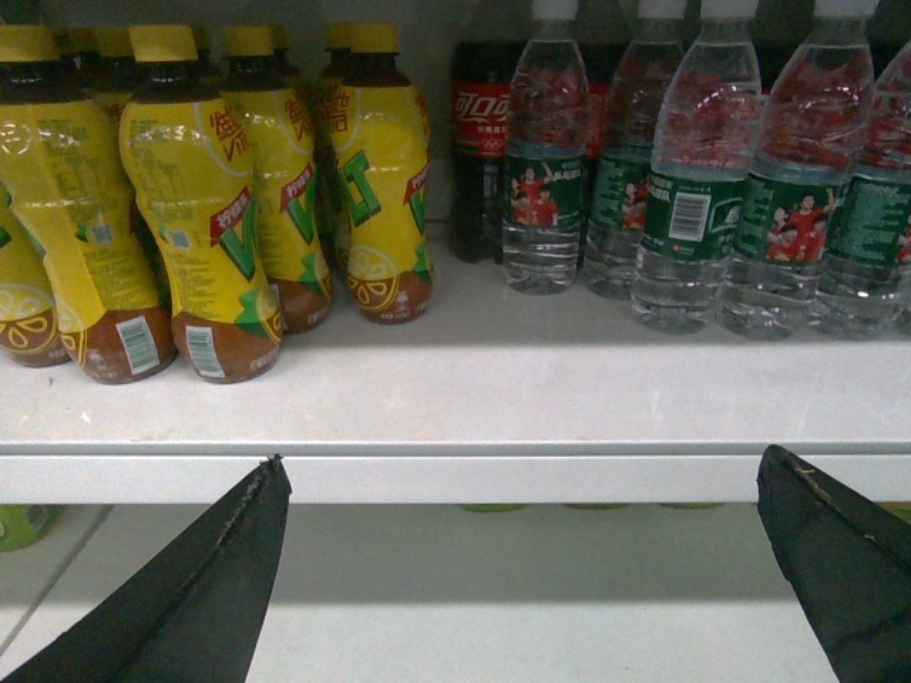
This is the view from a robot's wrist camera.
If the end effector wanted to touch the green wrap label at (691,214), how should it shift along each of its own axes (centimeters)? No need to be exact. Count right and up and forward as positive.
[14, -4, 30]

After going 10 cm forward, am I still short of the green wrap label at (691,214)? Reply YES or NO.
YES

